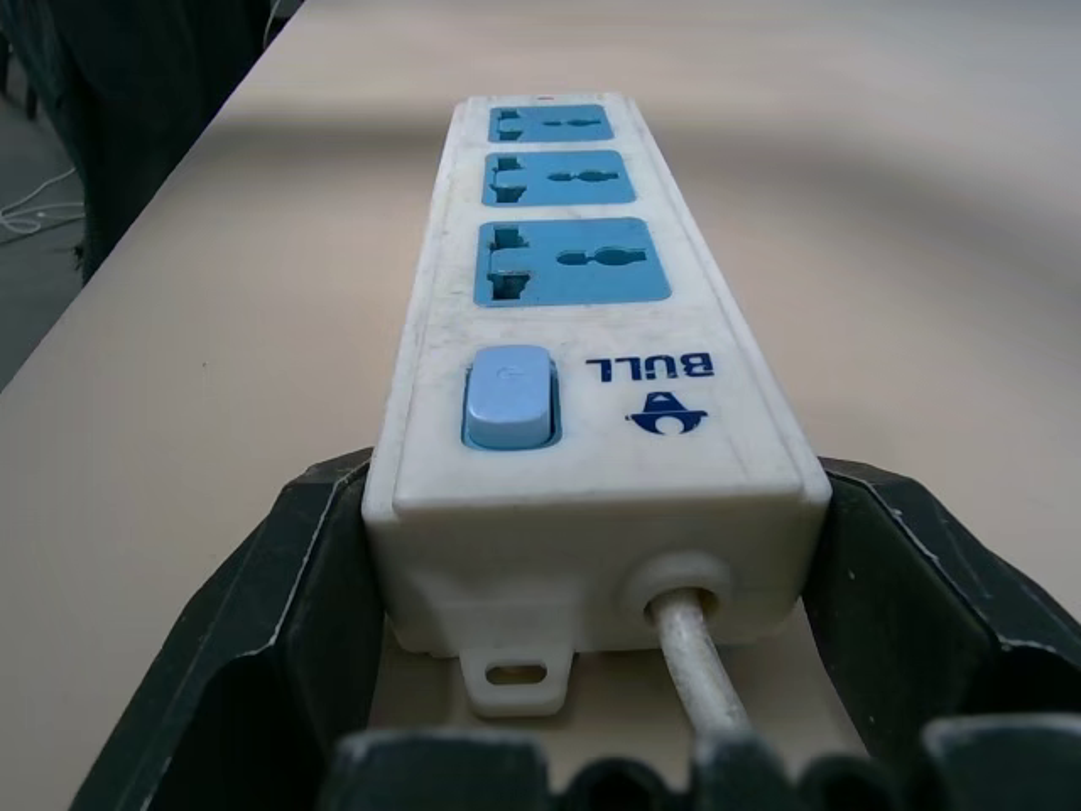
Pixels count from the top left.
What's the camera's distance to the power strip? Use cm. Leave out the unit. 8.1
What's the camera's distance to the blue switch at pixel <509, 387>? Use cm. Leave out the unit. 8.6
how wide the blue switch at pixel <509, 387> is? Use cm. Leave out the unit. 1.1
